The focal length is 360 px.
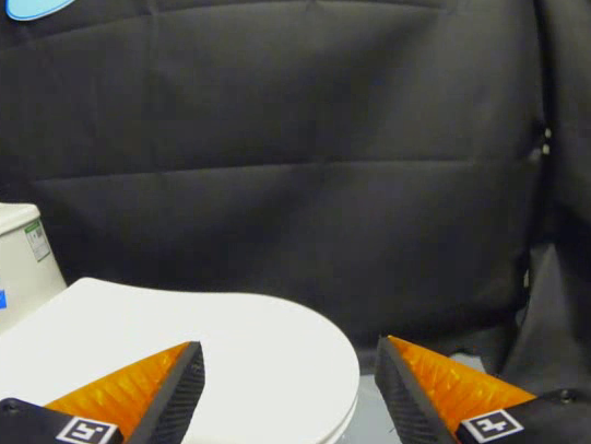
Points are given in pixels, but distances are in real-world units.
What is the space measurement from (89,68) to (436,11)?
766 millimetres

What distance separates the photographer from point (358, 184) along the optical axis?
71.2 cm

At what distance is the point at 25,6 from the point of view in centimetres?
53.0

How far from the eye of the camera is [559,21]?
0.508 metres

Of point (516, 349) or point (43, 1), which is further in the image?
point (516, 349)

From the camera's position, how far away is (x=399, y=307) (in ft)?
2.681

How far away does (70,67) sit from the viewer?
0.601m

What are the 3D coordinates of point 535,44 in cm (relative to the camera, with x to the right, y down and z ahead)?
(58.5, -47.3, 61.2)

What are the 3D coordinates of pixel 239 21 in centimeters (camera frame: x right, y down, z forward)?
(-11.1, -45.3, 60.0)

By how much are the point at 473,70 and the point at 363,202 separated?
0.418 metres

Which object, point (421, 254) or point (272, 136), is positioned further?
point (421, 254)

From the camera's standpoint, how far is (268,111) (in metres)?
0.659

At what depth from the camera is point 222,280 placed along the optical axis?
0.762 m

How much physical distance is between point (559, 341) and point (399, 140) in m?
0.738

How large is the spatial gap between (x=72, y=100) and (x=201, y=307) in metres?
0.597

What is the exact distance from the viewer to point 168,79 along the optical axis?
2.059 feet

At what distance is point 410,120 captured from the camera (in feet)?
2.217

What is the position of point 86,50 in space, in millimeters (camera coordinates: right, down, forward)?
(-454, -415, 594)

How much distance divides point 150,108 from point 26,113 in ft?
1.084

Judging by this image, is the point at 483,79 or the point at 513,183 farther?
the point at 513,183

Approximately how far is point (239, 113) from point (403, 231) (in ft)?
1.453
